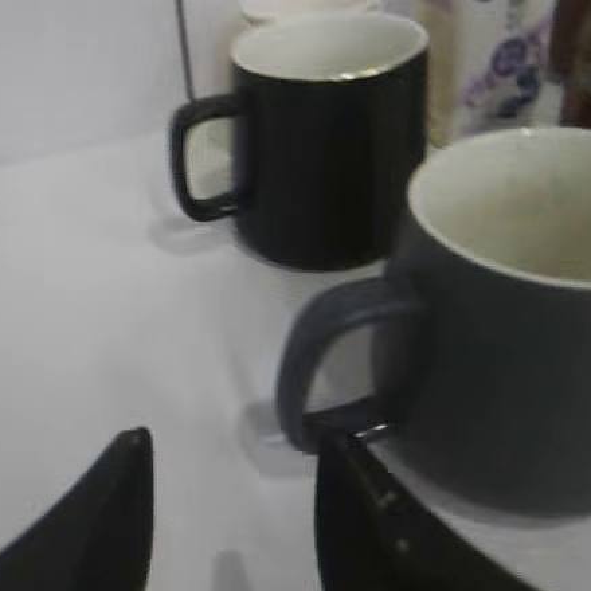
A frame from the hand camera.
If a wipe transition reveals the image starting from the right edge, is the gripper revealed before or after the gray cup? After
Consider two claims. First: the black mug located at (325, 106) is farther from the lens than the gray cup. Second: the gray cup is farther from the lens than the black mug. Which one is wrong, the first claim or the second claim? The second claim
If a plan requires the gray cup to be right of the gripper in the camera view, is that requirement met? Yes
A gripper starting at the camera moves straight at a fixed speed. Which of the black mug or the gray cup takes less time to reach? The gray cup
